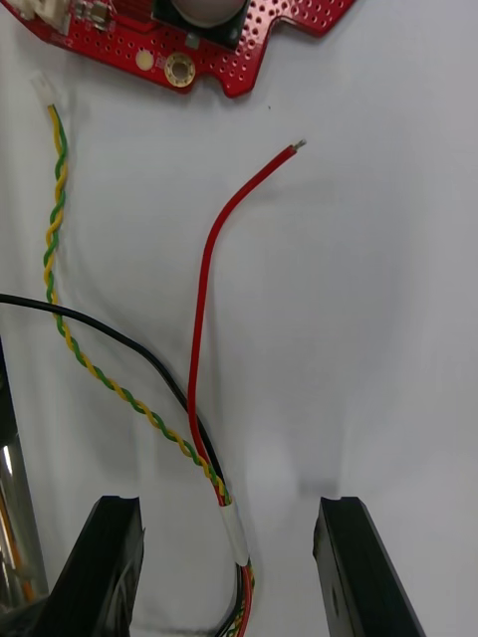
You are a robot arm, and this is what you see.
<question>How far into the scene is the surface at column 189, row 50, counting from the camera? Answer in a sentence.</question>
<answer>The surface at column 189, row 50 sits 8cm from the camera.</answer>
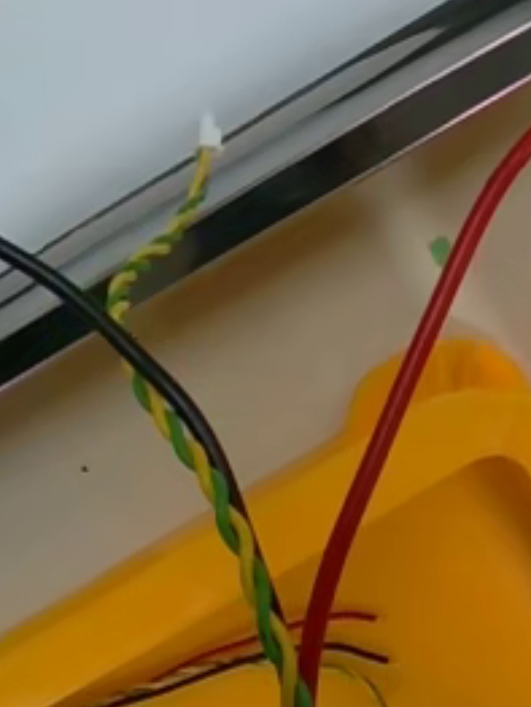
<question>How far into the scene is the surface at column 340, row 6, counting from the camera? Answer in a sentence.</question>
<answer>The surface at column 340, row 6 sits 25cm from the camera.</answer>
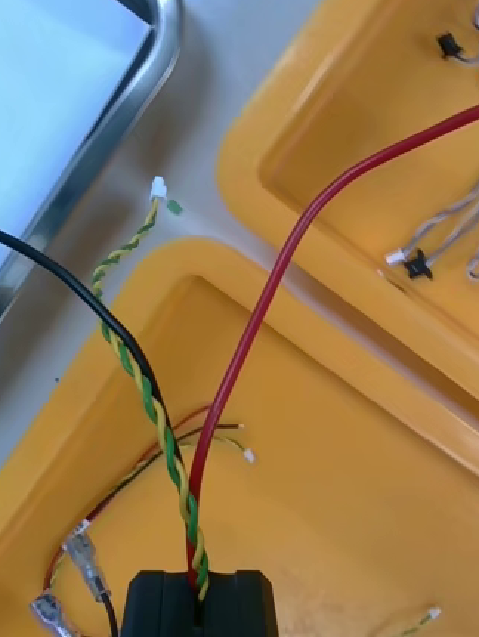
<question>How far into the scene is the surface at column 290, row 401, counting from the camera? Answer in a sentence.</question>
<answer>The surface at column 290, row 401 sits 30cm from the camera.</answer>
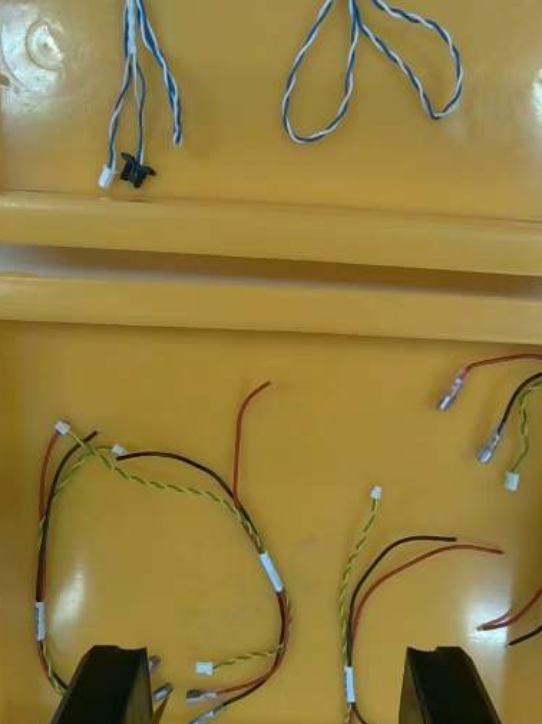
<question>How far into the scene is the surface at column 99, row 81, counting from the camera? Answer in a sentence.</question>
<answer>The surface at column 99, row 81 sits 23cm from the camera.</answer>
